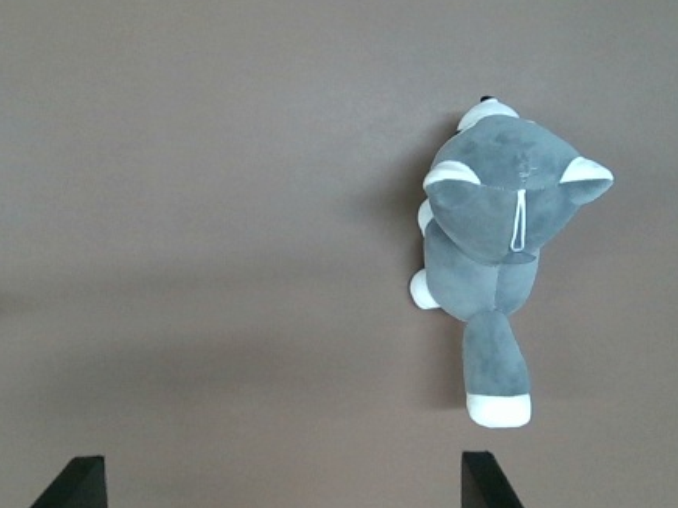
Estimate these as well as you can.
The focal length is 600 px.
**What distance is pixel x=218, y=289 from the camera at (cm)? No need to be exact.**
59cm.

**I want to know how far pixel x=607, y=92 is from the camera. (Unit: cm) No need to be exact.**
59cm.

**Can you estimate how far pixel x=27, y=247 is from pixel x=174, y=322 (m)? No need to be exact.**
0.16m.

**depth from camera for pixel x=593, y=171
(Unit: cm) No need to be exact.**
44cm.

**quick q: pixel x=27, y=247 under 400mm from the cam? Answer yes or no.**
No.

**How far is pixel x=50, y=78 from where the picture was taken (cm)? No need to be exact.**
56cm.

